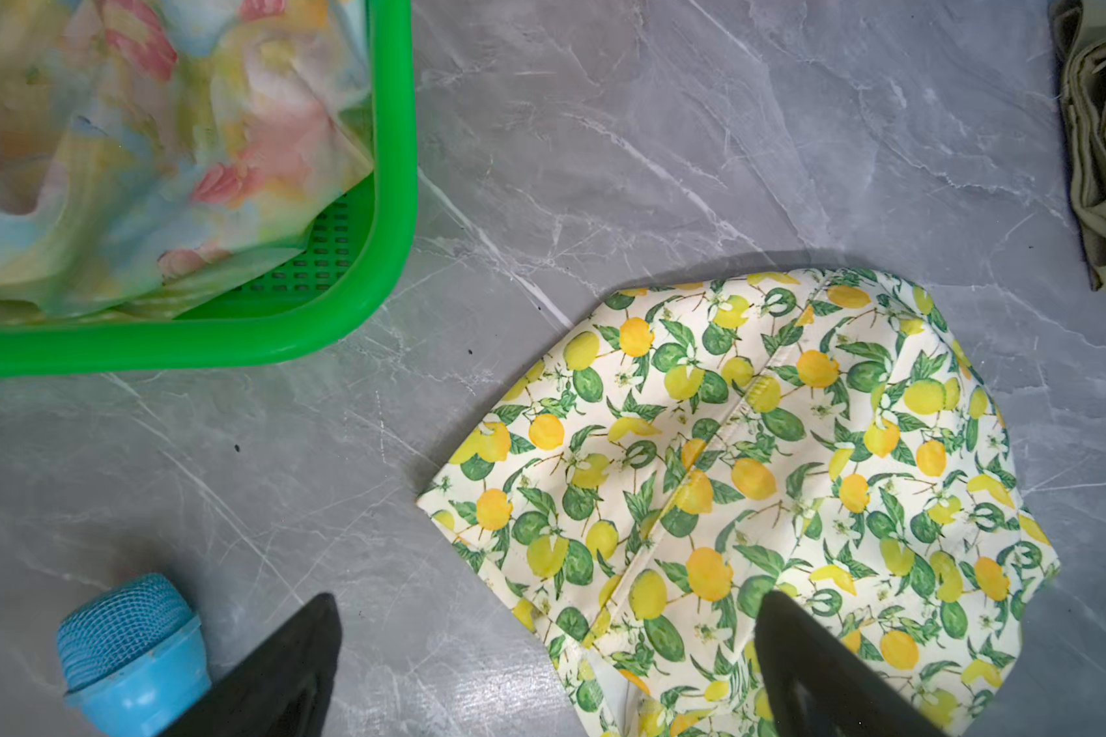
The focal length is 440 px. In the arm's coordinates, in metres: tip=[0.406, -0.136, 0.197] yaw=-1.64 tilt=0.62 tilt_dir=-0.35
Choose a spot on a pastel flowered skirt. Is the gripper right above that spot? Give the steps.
Pastel flowered skirt: at (145, 155)
Spot straight below the gripper: (498, 495)
Error right in the image: about -0.168 m
Error up in the image: about 0.157 m
Image right, in the arm's axes = (cos(yaw), sin(yaw)) = (cos(-1.64), sin(-1.64)) = (-0.069, -0.998)
Image up, in the arm's axes = (-sin(yaw), cos(yaw)) = (0.998, -0.069)
Move = error right * image right + error up * image up = -0.168 * (-0.069, -0.998) + 0.157 * (0.998, -0.069) = (0.168, 0.157) m
Target = tip + move = (0.406, -0.136) + (0.168, 0.157) = (0.574, 0.021) m
Distance to move = sqrt(0.168^2 + 0.157^2) = 0.230 m
Lined up (within 0.02 m)? 0.230 >= 0.02, so no
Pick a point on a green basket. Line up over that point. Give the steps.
Green basket: at (389, 188)
Spot straight below the gripper: (498, 495)
Error right in the image: about -0.052 m
Error up in the image: about 0.130 m
Image right, in the arm's axes = (cos(yaw), sin(yaw)) = (cos(-1.64), sin(-1.64)) = (-0.069, -0.998)
Image up, in the arm's axes = (-sin(yaw), cos(yaw)) = (0.998, -0.069)
Move = error right * image right + error up * image up = -0.052 * (-0.069, -0.998) + 0.130 * (0.998, -0.069) = (0.133, 0.043) m
Target = tip + move = (0.406, -0.136) + (0.133, 0.043) = (0.539, -0.093) m
Distance to move = sqrt(0.133^2 + 0.043^2) = 0.140 m
Lined up to begin with (within 0.02 m)? 0.140 >= 0.02, so no
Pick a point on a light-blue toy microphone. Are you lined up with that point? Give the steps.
Light-blue toy microphone: at (132, 653)
Spot straight below the gripper: (498, 495)
Error right in the image: about -0.164 m
Error up in the image: about -0.054 m
Image right, in the arm's axes = (cos(yaw), sin(yaw)) = (cos(-1.64), sin(-1.64)) = (-0.069, -0.998)
Image up, in the arm's axes = (-sin(yaw), cos(yaw)) = (0.998, -0.069)
Move = error right * image right + error up * image up = -0.164 * (-0.069, -0.998) + (-0.054) * (0.998, -0.069) = (-0.043, 0.167) m
Target = tip + move = (0.406, -0.136) + (-0.043, 0.167) = (0.363, 0.031) m
Distance to move = sqrt((-0.043)^2 + 0.167^2) = 0.172 m
Lined up (within 0.02 m)? 0.172 >= 0.02, so no
